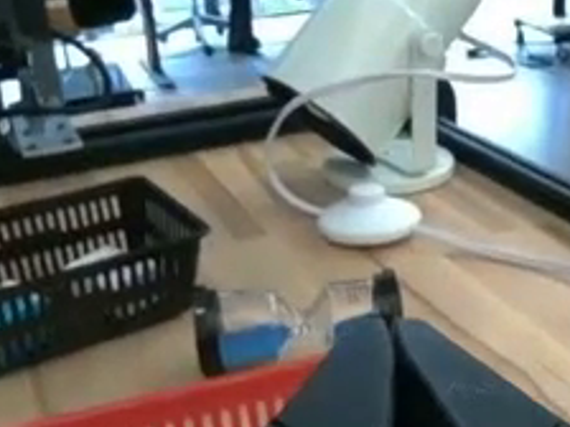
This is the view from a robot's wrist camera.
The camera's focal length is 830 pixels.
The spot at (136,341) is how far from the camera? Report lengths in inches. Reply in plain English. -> The z-distance from the camera to the spot at (136,341) is 17.9 in.
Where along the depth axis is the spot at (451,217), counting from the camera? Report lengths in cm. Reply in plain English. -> In camera coordinates, the spot at (451,217) has a depth of 57.1 cm.
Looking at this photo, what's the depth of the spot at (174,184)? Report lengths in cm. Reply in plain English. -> Looking through the camera, the spot at (174,184) is about 67.6 cm away.
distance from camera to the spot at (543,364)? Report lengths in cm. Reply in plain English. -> Relative to the camera, the spot at (543,364) sits at a depth of 40.2 cm.
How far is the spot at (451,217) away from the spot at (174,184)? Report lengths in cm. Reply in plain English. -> The distance of the spot at (451,217) from the spot at (174,184) is about 23.1 cm.
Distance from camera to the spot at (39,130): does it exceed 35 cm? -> yes
